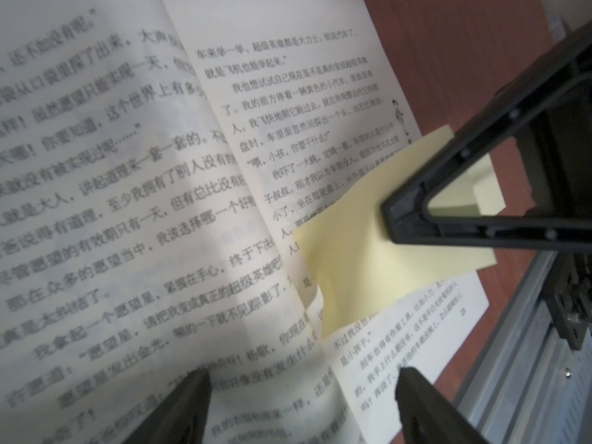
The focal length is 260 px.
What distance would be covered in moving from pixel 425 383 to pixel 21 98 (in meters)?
0.154

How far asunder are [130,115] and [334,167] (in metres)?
0.093

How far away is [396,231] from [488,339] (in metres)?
0.161

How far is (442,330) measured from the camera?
0.169m

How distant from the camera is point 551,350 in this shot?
23.3 cm

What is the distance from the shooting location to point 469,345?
18.2 cm

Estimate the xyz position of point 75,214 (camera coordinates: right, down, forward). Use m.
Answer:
(-0.073, -0.002, 0.089)

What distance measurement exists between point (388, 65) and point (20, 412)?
0.236 m

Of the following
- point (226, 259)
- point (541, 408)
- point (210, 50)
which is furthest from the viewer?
point (541, 408)

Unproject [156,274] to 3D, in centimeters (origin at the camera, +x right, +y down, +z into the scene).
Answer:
(-4.9, 1.7, 9.3)

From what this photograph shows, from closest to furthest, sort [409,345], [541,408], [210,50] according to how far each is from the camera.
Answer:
[210,50], [409,345], [541,408]

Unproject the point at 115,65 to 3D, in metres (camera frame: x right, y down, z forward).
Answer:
(-0.059, -0.048, 0.088)

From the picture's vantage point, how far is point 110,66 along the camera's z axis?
0.088m

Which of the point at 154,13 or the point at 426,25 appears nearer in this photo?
the point at 154,13

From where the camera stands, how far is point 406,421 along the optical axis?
0.084 meters

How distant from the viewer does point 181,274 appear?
0.093 meters

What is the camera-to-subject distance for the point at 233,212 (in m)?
0.094

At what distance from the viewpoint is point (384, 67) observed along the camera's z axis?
0.580 ft

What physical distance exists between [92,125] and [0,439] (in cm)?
9.2

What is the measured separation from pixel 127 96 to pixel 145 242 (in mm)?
46

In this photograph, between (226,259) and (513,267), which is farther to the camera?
(513,267)

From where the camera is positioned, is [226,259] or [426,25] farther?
[426,25]

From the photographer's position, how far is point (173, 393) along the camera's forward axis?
0.258ft
